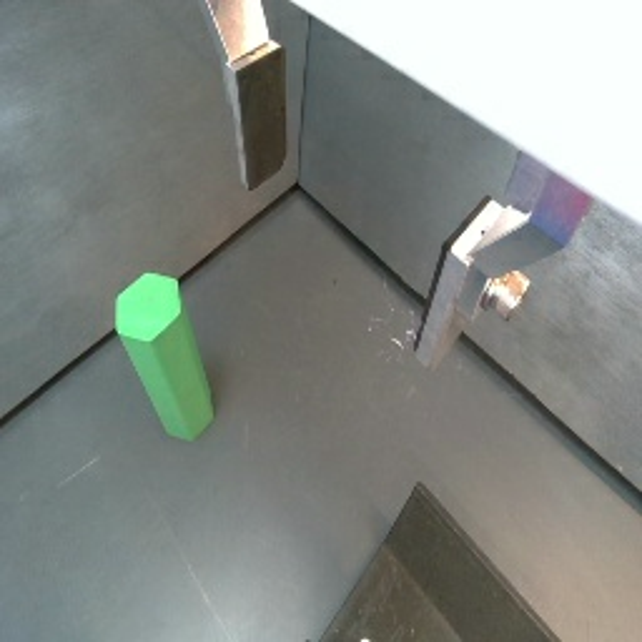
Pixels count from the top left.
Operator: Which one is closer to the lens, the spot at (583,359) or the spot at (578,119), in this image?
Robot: The spot at (578,119)
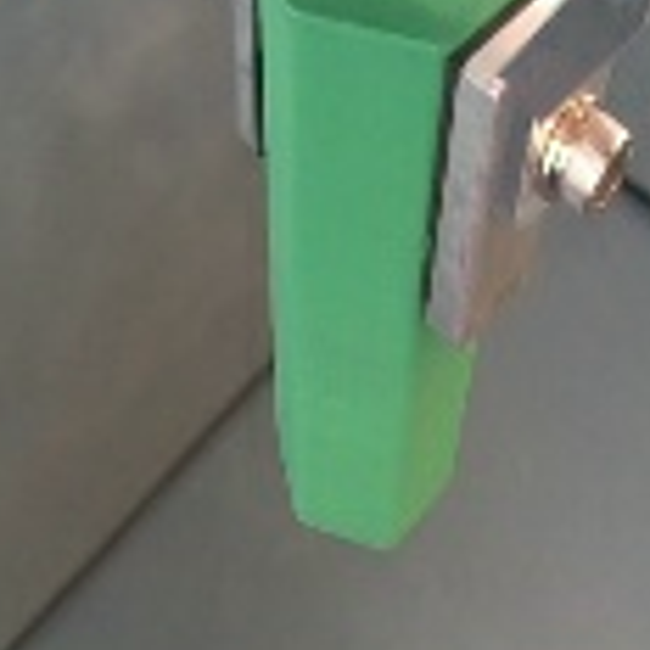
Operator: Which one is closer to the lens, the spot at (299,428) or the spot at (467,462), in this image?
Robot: The spot at (299,428)
